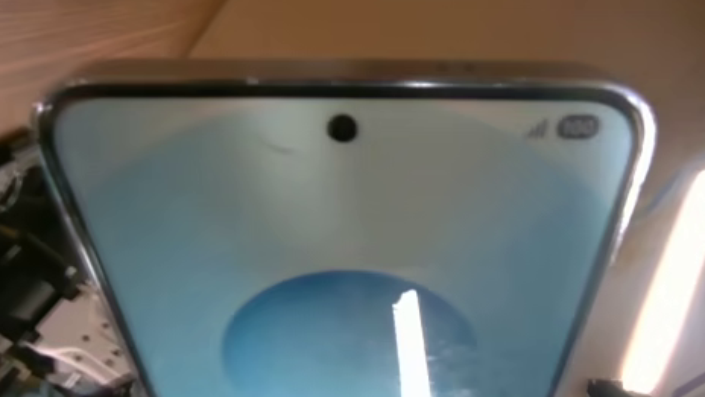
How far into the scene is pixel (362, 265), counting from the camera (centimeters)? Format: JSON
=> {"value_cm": 7.6}
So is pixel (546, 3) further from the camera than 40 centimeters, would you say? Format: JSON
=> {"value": true}
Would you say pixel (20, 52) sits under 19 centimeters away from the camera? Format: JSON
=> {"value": false}
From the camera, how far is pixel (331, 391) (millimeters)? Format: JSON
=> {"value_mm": 90}
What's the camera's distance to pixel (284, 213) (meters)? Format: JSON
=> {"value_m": 0.072}
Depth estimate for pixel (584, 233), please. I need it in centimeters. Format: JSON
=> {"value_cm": 7.1}
